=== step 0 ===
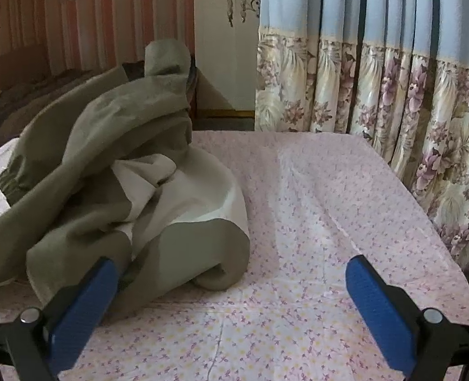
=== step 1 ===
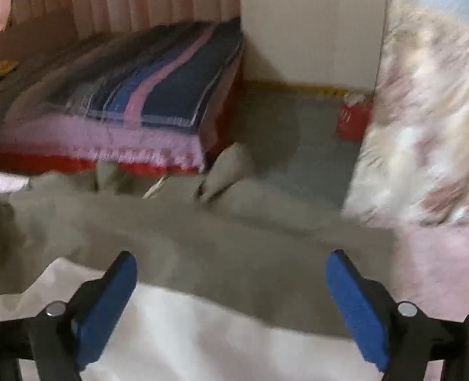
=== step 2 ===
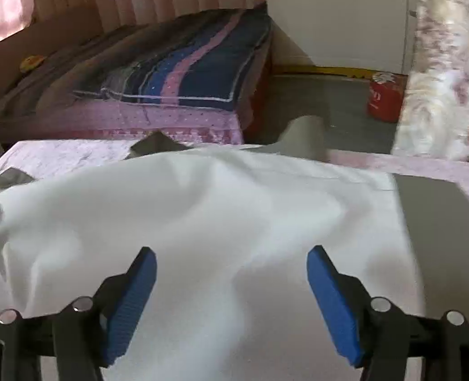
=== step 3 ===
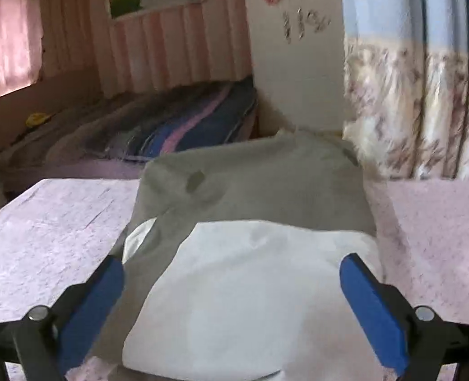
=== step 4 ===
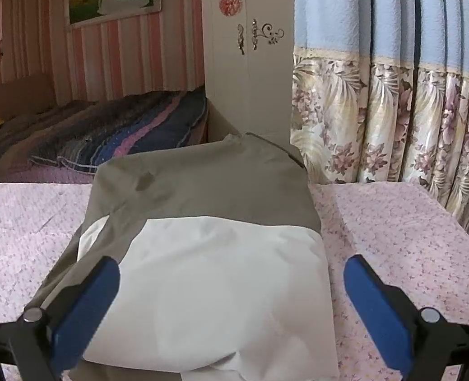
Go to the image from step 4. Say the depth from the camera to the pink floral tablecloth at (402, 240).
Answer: 33.8 centimeters
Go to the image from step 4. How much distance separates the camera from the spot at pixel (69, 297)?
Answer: 7.4 centimeters
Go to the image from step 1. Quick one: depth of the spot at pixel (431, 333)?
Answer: 5.8 centimeters
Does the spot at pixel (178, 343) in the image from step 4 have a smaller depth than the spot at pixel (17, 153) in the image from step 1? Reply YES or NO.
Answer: YES
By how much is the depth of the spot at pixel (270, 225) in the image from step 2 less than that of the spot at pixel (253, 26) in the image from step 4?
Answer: 200.7 centimeters
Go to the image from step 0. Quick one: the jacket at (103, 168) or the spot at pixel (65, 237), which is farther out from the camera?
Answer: the jacket at (103, 168)
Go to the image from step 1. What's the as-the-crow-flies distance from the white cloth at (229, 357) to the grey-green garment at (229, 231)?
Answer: 10.3 centimeters
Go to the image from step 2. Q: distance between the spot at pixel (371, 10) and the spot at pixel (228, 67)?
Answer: 158.2 centimeters
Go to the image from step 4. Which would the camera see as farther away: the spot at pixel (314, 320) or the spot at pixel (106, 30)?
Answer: the spot at pixel (106, 30)
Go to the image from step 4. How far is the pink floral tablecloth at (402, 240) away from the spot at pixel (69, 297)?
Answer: 39.3 centimeters
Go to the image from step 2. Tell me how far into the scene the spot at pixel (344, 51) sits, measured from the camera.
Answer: 204.4 centimeters
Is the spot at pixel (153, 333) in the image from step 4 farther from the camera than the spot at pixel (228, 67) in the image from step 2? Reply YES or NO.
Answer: NO
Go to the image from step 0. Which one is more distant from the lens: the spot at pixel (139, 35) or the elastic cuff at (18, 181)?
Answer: the spot at pixel (139, 35)
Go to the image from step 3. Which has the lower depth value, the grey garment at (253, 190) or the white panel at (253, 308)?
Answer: the white panel
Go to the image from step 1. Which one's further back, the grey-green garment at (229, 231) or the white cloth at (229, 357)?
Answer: the grey-green garment
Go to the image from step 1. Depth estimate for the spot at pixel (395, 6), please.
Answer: 21.5 centimeters
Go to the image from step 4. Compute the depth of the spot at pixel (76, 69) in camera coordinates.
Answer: 291.4 centimeters
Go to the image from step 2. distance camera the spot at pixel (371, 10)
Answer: 171.6 centimeters
